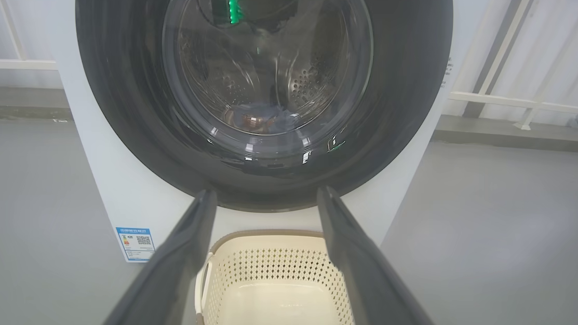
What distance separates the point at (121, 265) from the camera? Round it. Approximately 57 centimetres.
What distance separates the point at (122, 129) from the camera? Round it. Approximately 36 centimetres.
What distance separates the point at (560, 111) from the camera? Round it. Approximately 148 centimetres.
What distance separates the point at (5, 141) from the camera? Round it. Approximately 94 centimetres.
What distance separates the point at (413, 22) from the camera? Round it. Approximately 33 centimetres.
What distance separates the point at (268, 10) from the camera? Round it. Approximately 33 centimetres.
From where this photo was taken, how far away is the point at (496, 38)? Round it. Approximately 134 centimetres.
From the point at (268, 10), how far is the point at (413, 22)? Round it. Approximately 19 centimetres.
